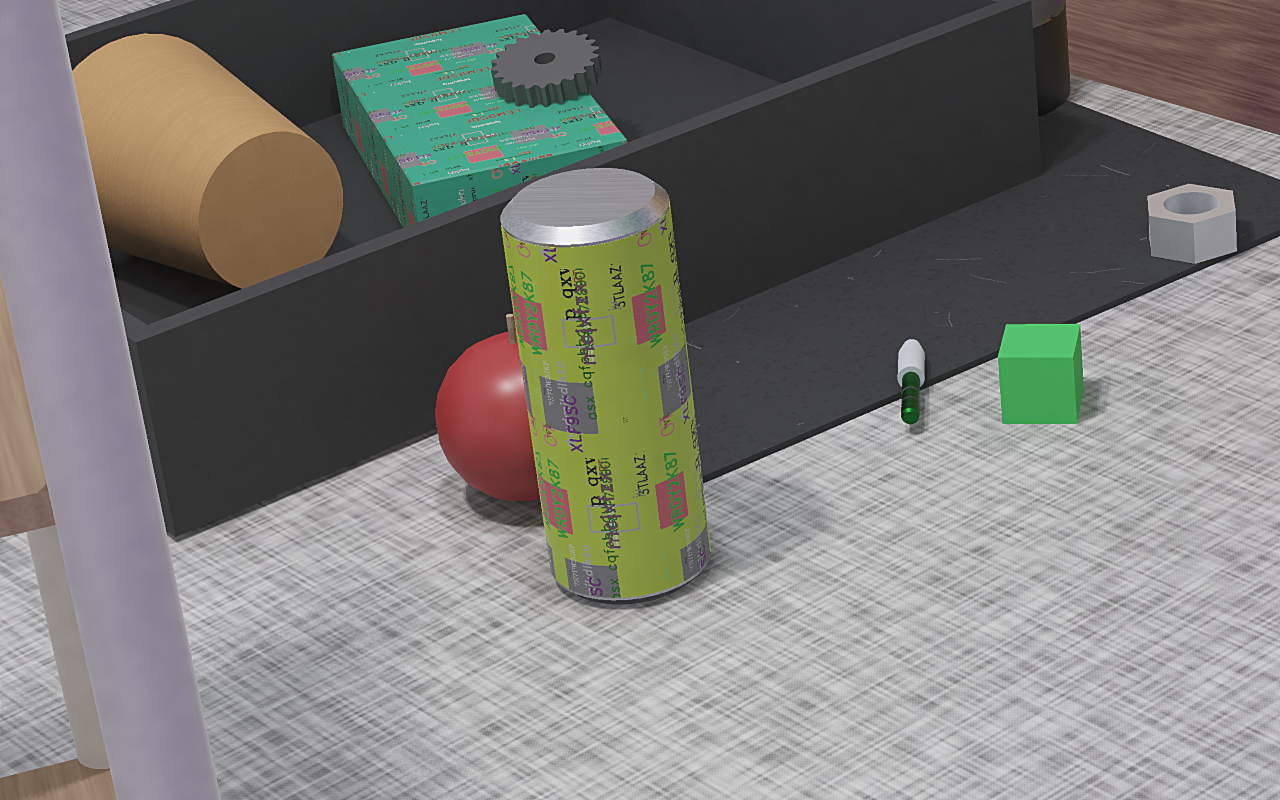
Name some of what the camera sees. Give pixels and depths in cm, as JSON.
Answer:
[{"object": "cube", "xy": [1041, 374], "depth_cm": 111.5}, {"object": "cup", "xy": [201, 165], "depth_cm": 122.4}]

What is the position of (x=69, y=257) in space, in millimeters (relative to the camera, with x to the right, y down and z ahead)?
(-108, -27, 614)

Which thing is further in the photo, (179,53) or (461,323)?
(179,53)

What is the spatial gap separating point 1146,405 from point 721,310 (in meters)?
0.181

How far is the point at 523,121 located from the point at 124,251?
6.67 inches

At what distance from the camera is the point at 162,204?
1.237 metres

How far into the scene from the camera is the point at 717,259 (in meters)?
1.221

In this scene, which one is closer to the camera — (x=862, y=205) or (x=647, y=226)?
(x=647, y=226)

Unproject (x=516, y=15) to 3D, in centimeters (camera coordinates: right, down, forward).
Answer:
(-5.7, -17.7, 149.0)

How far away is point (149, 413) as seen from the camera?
1095 mm

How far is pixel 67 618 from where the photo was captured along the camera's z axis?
0.954 metres

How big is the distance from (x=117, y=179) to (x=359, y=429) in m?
0.178

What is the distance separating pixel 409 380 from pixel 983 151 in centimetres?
27.1

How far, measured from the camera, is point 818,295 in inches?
48.46

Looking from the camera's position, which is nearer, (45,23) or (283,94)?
(45,23)

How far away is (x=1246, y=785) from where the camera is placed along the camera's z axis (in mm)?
917

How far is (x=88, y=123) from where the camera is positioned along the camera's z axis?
1272mm

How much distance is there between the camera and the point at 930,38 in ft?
4.101
